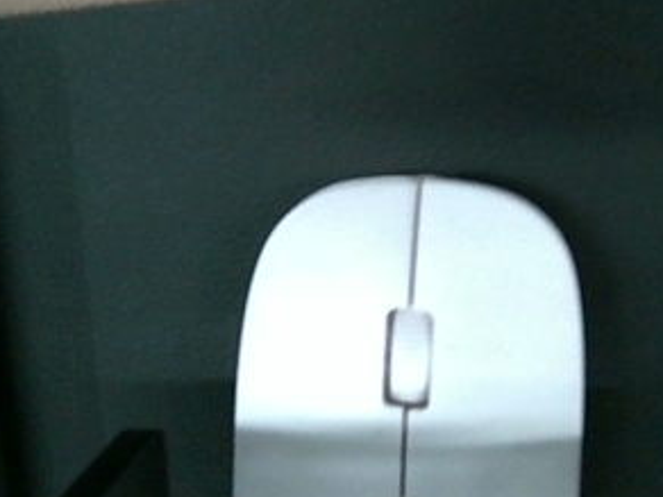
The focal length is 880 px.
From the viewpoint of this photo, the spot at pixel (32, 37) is 163 millimeters away.
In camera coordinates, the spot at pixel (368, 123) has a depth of 156 millimeters.
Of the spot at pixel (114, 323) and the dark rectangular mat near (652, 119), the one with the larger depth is the spot at pixel (114, 323).
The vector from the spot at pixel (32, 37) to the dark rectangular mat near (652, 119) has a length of 111 millimeters.
